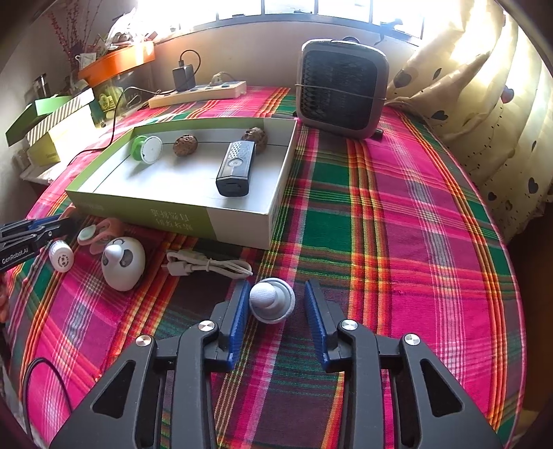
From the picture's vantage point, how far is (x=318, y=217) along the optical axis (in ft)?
0.548

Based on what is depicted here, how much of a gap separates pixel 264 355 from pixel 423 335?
0.343 ft

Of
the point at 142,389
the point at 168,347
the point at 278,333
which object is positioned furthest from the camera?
the point at 278,333

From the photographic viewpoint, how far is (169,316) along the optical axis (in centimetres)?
11.7

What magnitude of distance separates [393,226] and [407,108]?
1.366ft

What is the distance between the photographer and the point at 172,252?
130mm

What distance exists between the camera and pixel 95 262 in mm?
139

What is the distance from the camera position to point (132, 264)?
12.1 cm

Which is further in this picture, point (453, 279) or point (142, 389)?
point (453, 279)

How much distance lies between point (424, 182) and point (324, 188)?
13.6 cm

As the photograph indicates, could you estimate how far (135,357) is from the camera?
0.053m

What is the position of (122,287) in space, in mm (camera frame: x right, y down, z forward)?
(-108, 40, 120)

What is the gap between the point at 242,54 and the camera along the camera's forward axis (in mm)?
433

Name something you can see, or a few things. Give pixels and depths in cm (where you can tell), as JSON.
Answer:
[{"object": "heater", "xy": [342, 89], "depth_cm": 20.8}, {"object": "white knob", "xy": [271, 299], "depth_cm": 9.8}, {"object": "small white cylinder", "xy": [61, 256]}, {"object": "white panda-faced egg", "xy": [123, 262], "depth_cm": 12.0}, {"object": "coiled cable", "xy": [207, 267]}]

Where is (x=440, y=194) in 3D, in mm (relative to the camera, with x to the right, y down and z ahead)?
(194, -43, 192)

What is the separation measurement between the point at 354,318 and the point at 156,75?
0.832 meters

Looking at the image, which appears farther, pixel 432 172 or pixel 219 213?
pixel 432 172

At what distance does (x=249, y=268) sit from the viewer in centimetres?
13.4
